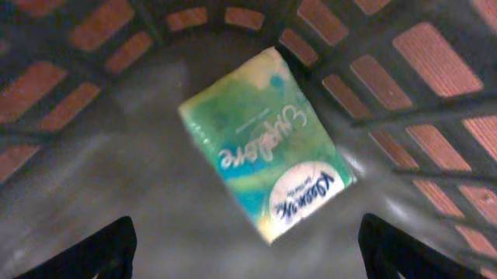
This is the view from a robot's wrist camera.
gripper opening for the glossy green rectangular tissue pack: 5.0 centimetres
max dimension of the glossy green rectangular tissue pack: 7.1 centimetres
the glossy green rectangular tissue pack at (x=264, y=147) → the dark lattice basket at (x=102, y=178) length: 8.4 centimetres
measured depth of the dark lattice basket: 12.6 centimetres
